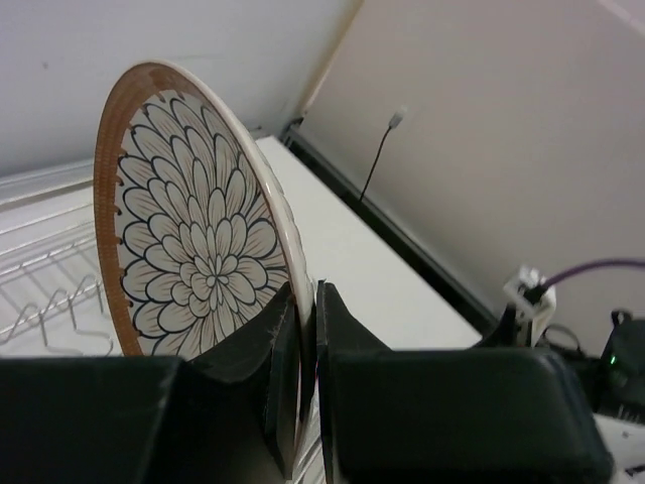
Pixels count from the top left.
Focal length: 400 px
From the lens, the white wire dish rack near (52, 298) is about 44.6 centimetres away.
